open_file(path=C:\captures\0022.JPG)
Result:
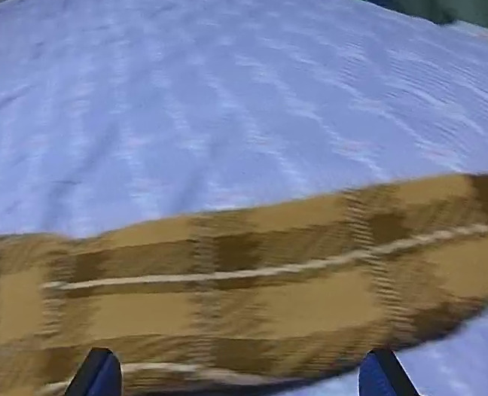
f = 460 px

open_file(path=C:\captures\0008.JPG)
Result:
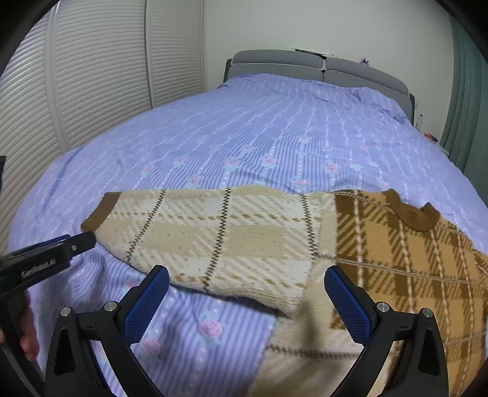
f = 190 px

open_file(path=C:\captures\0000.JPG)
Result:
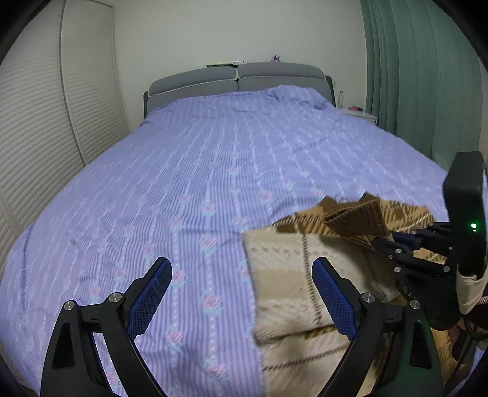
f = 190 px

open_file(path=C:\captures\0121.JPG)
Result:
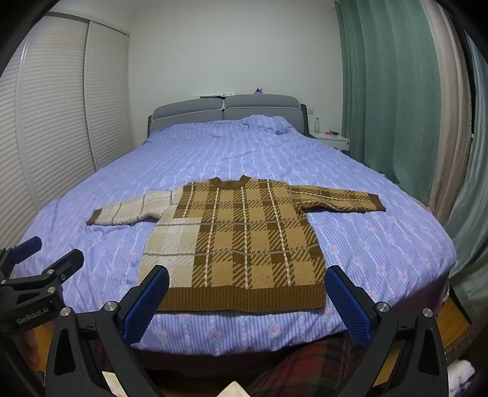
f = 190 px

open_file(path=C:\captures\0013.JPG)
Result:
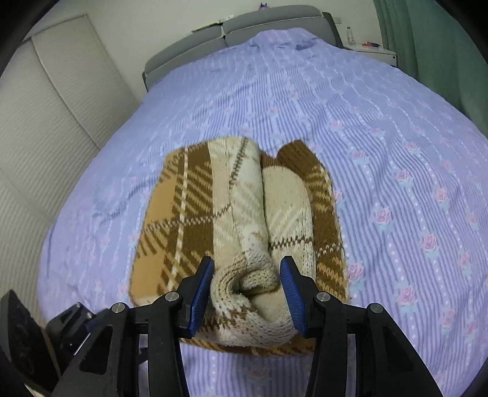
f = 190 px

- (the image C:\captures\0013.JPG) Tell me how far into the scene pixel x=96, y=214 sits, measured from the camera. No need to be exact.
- 35 cm.
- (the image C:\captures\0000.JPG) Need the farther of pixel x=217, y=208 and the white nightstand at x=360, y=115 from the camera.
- The white nightstand at x=360, y=115.
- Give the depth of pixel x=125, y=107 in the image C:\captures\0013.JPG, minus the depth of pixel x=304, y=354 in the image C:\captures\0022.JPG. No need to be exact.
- 140 cm.
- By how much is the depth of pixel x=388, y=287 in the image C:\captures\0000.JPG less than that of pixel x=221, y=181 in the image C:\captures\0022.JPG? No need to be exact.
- 16 cm.
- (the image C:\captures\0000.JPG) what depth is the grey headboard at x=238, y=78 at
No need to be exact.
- 142 cm.
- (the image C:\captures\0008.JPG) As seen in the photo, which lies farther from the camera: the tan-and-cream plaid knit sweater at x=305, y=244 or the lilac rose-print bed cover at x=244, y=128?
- The lilac rose-print bed cover.
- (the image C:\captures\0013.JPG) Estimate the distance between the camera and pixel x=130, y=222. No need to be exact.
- 29 cm.
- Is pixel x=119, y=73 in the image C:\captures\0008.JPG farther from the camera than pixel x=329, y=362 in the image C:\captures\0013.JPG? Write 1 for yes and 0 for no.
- 1
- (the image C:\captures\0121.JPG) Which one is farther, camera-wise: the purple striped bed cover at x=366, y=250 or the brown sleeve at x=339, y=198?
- The brown sleeve.
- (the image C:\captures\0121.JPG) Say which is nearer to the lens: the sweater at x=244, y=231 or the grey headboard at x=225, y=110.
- The sweater.
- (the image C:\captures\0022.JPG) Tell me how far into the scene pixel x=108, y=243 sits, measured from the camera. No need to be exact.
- 30 cm.
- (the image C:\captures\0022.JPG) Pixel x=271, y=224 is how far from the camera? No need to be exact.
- 28 cm.
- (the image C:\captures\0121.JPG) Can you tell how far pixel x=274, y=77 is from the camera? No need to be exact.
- 186 cm.
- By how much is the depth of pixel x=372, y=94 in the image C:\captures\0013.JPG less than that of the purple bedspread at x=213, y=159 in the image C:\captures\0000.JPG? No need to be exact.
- 21 cm.
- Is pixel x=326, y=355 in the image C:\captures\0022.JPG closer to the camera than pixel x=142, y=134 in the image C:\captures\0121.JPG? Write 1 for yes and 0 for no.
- 1
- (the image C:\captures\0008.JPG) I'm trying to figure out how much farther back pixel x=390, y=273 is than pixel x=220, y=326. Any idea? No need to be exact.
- 2 cm.
